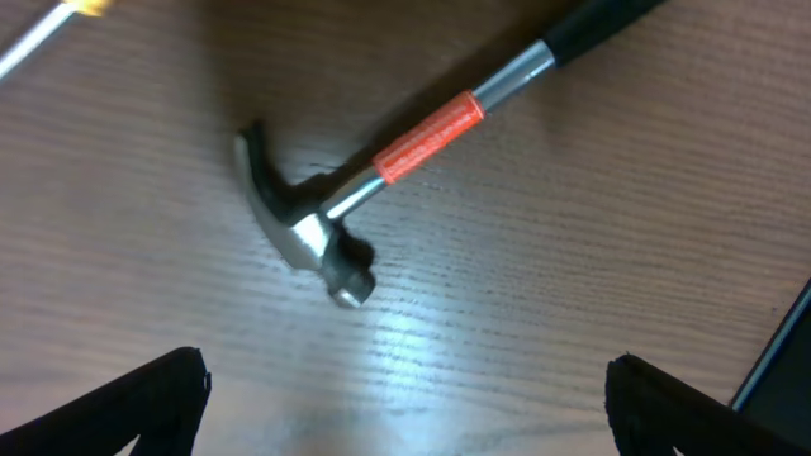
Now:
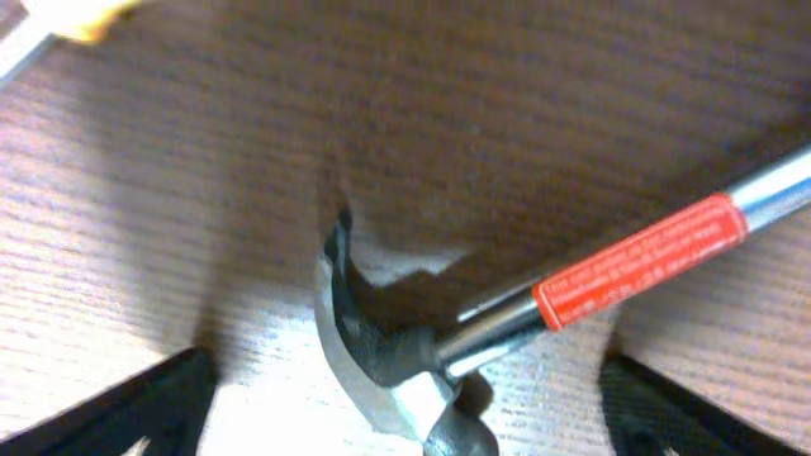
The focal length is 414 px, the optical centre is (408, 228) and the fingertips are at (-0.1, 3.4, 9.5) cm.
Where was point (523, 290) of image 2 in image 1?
[369, 162]
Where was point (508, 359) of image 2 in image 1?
[378, 221]
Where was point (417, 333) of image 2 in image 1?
[308, 196]
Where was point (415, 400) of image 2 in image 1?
[308, 235]
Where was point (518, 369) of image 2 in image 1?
[388, 229]
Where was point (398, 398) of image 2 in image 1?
[298, 233]
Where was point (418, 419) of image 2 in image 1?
[313, 251]
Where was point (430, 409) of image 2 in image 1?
[318, 241]
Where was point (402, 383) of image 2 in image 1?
[298, 222]
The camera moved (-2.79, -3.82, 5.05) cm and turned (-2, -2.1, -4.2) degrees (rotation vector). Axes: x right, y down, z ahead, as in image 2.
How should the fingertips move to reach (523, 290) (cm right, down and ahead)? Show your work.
Match in image 1: (369, 162)
Lens distortion: small
Without the rotation = (369, 162) rotated by (2, 2.1, 4.2) degrees = (390, 145)
Parallax in y = 145 - 290 = -145 px
Pixels from centre = 145 - 228 = -83 px
Depth = (focal length × move down - pixels from centre × move ahead) / parallax = (414 × (-3.82) - (-83) × 5.05) / (-145) = (-1581.48 - (-419.15)) / (-145) = -1162.33 / (-145) = 8.0 cm
Right of the camera = (x - centre x) × depth / focal length = (523 - 408) × 8.0 / 414 = 2.2 cm
Down from the camera = (y - centre y) × depth / focal length = (290 - 228) × 8.0 / 414 = 1.2 cm
From the fingertips = (right, down, depth) - fingertips = (2.2, 1.2, 8.0) - (-0.1, 3.4, 9.5) = (2.3, -2.2, -1.5) cm
Between the fingers? no
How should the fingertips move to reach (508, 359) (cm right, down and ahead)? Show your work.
Match in image 1: (378, 221)
Lens distortion: small
Without the rotation = (378, 221) rotated by (2, 2.1, 4.2) degrees = (394, 205)
Parallax in y = 205 - 359 = -154 px
Pixels from centre = 205 - 228 = -23 px
Depth = (focal length × move down - pixels from centre × move ahead) / parallax = (414 × (-3.82) - (-23) × 5.05) / (-154) = (-1581.48 - (-116.15)) / (-154) = -1465.33 / (-154) = 9.5 cm
Right of the camera = (x - centre x) × depth / focal length = (508 - 408) × 9.5 / 414 = 2.3 cm
Down from the camera = (y - centre y) × depth / focal length = (359 - 228) × 9.5 / 414 = 3.0 cm
From the fingertips = (right, down, depth) - fingertips = (2.3, 3.0, 9.5) - (-0.1, 3.4, 9.5) = (2.4, -0.4, 0.0) cm
Between the fingers? maybe
